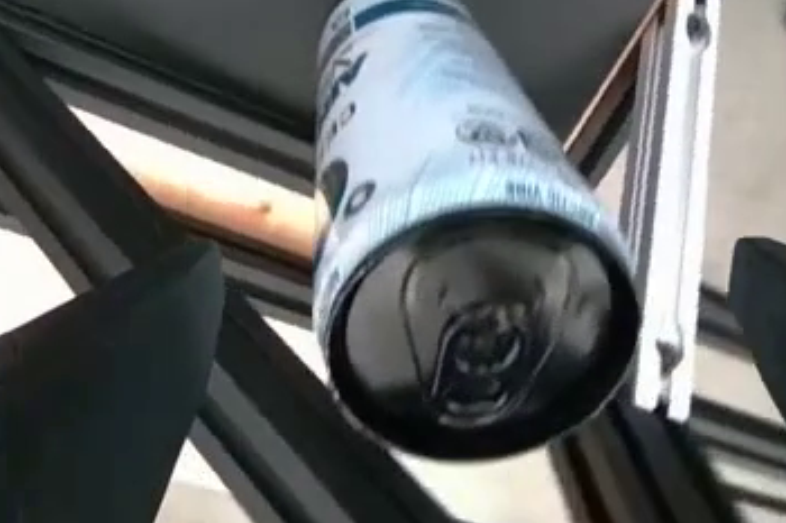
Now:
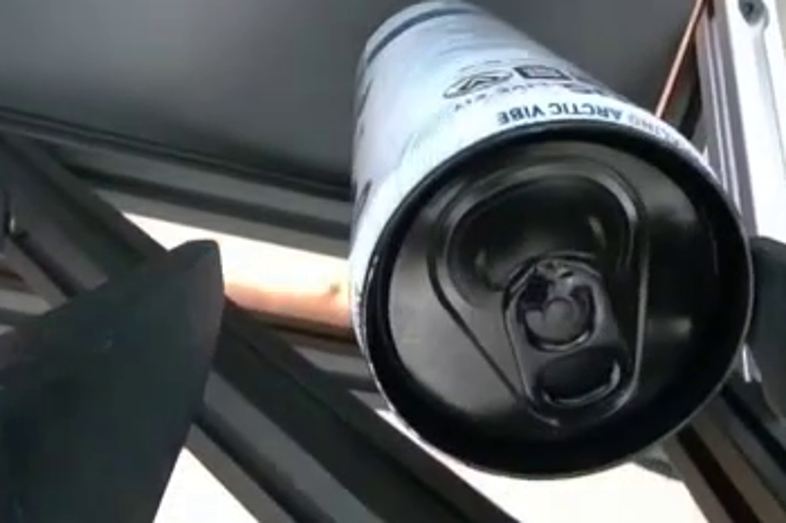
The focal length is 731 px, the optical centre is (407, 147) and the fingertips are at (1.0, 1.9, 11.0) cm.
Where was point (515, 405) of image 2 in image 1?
[420, 396]
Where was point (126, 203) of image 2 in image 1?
[74, 97]
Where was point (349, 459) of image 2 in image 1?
[282, 407]
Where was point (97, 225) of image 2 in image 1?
[57, 132]
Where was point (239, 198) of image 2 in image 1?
[187, 113]
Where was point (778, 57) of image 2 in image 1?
[708, 78]
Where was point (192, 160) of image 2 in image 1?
[151, 70]
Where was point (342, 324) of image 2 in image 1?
[261, 238]
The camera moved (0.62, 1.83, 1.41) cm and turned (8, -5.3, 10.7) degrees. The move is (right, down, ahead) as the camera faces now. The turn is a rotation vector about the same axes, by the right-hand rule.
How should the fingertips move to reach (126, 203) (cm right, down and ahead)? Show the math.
Same point in image 1: (74, 97)
Lens distortion: small
With the camera's turn undone = (74, 97) rotated by (-8, 5.3, -10.7) degrees = (157, 253)
Shift in y = 253 - 203 = 50 px
Pixels from centre = 253 - 147 = 106 px
Depth = (focal length * move down - pixels from centre * move ahead) / shift = (731 * 1.83 - 106 * 1.41) / 50 = (1337.73 - 149.46) / 50 = 1188.27 / 50 = 23.8 cm
Right of the camera = (x - centre x) * depth / focal length = (126 - 407) * 23.8 / 731 = -9.1 cm
Down from the camera = (y - centre y) * depth / focal length = (203 - 147) * 23.8 / 731 = 1.8 cm
From the fingertips = (right, down, depth) - fingertips = (-9.1, 1.8, 23.8) - (1.0, 1.9, 11.0) = (-10.1, -0.1, 12.8) cm
Would closing now pinch that exact spot? no
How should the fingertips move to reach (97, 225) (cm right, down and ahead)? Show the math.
Same point in image 1: (57, 132)
Lens distortion: small
With the camera's turn undone = (57, 132) rotated by (-8, 5.3, -10.7) degrees = (145, 290)
Shift in y = 290 - 225 = 65 px
Pixels from centre = 290 - 147 = 143 px
Depth = (focal length * move down - pixels from centre * move ahead) / shift = (731 * 1.83 - 143 * 1.41) / 65 = (1337.73 - 201.63) / 65 = 1136.1 / 65 = 17.5 cm
Right of the camera = (x - centre x) * depth / focal length = (97 - 407) * 17.5 / 731 = -7.4 cm
Down from the camera = (y - centre y) * depth / focal length = (225 - 147) * 17.5 / 731 = 1.9 cm
From the fingertips = (right, down, depth) - fingertips = (-7.4, 1.9, 17.5) - (1.0, 1.9, 11.0) = (-8.4, 0.0, 6.5) cm
Would closing now pinch that exact spot? no
